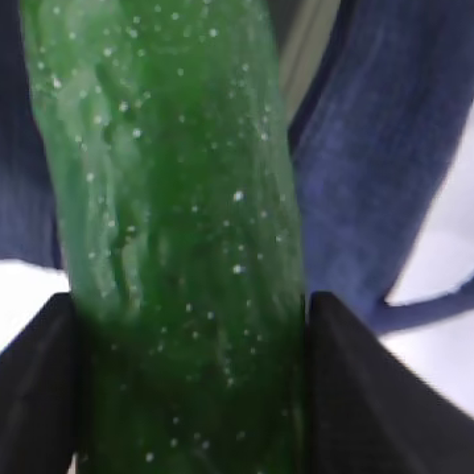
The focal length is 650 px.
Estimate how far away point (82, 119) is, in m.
0.100
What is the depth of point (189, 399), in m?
0.098
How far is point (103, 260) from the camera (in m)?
0.100
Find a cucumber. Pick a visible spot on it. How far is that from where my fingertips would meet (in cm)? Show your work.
Where the fingertips would meet: pixel (190, 337), depth ≈ 12.1 cm
Cucumber: pixel (151, 53), depth ≈ 9.7 cm
Forward = object depth − fingertip depth = 9.7 − 12.1 = -2.4 cm
Right of the fingertips ≈ -0.6 cm
Down from the fingertips ≈ -4.8 cm
Straight-line distance = √(forward² + right² + down²) = √((-2.4)² + (-0.6)² + (-4.8)²) = 5.4 cm
